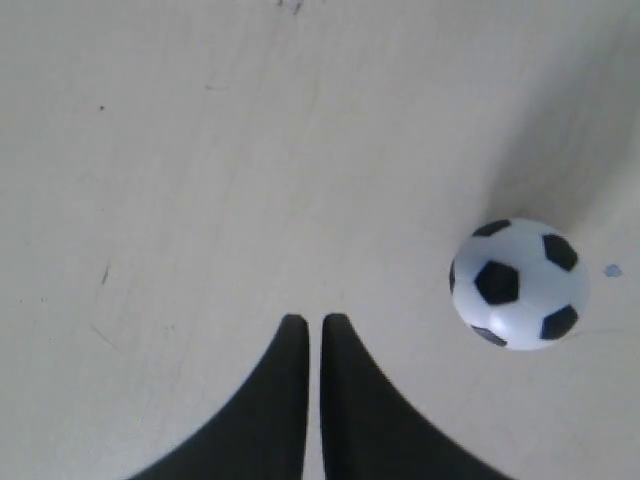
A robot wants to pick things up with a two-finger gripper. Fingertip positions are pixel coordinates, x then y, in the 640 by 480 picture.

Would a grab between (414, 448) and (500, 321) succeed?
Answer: No

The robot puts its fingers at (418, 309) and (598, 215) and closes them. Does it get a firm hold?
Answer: Yes

